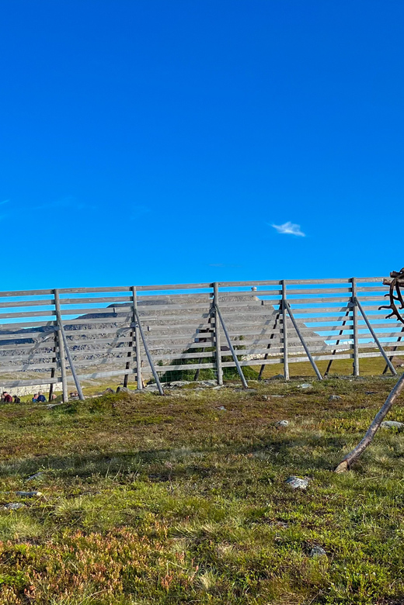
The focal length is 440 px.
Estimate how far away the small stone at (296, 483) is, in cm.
532.4
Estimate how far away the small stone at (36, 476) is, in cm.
640.2
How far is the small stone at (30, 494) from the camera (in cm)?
553.9
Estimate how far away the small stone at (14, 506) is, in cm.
511.3
